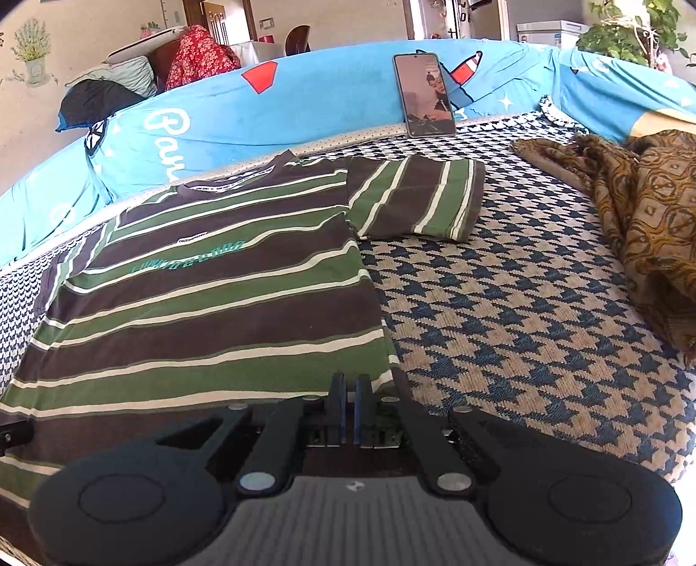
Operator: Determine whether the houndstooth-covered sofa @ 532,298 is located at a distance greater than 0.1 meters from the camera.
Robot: Yes.
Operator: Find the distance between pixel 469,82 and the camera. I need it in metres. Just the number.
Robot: 0.485
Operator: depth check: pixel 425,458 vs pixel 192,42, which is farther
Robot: pixel 192,42
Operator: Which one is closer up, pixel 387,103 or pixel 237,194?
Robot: pixel 237,194
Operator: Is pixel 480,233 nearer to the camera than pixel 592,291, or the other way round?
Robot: pixel 592,291
